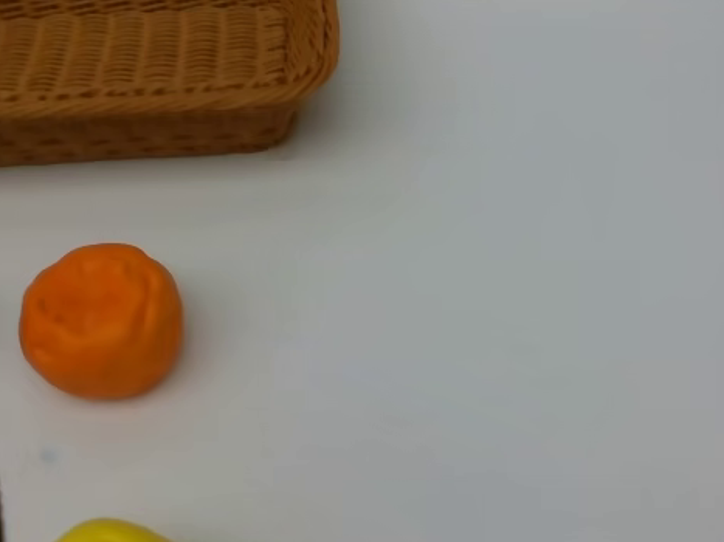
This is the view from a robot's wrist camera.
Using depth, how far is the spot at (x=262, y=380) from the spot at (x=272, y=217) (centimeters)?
Around 10.9 centimeters
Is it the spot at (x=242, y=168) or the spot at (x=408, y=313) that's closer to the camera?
The spot at (x=408, y=313)
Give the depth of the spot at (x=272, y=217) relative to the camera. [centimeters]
Around 52.4 centimeters
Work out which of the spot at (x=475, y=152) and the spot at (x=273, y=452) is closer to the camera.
The spot at (x=273, y=452)
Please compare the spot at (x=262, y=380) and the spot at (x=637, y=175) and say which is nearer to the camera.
The spot at (x=262, y=380)
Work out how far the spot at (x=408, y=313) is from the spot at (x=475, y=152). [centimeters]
Around 12.5 centimeters
